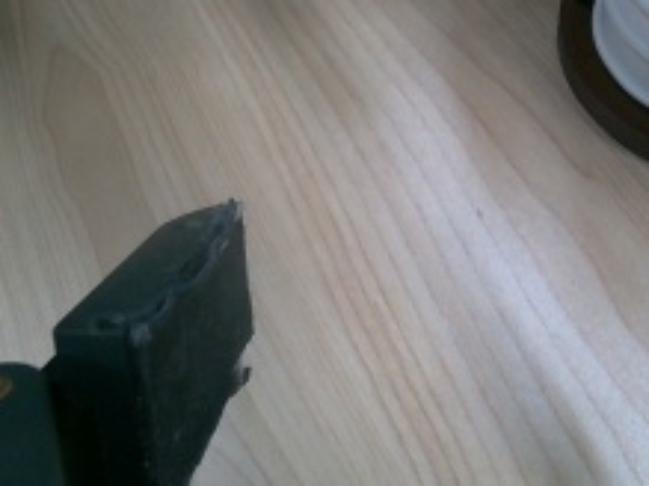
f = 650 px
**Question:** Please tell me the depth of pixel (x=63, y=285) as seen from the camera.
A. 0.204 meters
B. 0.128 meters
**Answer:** A

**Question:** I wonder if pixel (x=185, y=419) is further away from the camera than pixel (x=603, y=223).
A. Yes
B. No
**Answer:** B

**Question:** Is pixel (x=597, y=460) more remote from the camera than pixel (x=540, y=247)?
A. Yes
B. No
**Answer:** B

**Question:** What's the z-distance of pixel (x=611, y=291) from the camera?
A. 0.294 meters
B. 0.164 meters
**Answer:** B

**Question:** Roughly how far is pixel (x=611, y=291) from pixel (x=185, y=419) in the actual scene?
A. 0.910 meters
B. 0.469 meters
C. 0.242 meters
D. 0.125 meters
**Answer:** D

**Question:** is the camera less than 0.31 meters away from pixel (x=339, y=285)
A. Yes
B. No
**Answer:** A

